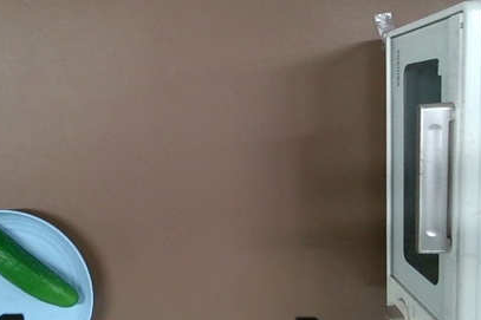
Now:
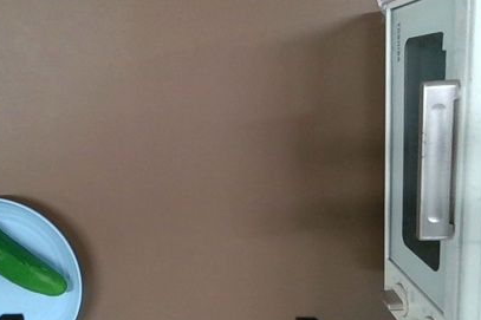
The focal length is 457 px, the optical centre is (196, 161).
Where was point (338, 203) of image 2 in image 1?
[342, 221]
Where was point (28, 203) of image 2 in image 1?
[44, 216]
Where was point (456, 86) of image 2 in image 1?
[451, 108]
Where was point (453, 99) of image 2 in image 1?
[448, 121]
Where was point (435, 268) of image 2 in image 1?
[434, 282]
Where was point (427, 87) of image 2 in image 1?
[423, 109]
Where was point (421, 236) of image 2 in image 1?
[420, 250]
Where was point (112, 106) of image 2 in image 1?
[127, 125]
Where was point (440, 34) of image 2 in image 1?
[435, 61]
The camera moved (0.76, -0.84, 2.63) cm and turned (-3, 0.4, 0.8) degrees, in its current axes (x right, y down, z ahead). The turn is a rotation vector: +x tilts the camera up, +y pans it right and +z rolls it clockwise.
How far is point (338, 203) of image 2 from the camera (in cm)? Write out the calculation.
In image 1: (342, 221)
Lens distortion: small
Without the rotation = (342, 221) rotated by (3, -0.4, -0.8) degrees = (338, 195)
Shift in y = 195 - 203 = -8 px, too small to triangulate
Depth ≈ 57.4 cm
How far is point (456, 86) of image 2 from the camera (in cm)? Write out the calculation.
In image 1: (451, 108)
Lens distortion: small
Without the rotation = (451, 108) rotated by (3, -0.4, -0.8) degrees = (448, 80)
Shift in x = 448 - 456 = -8 px, too small to triangulate
Depth ≈ 35.9 cm
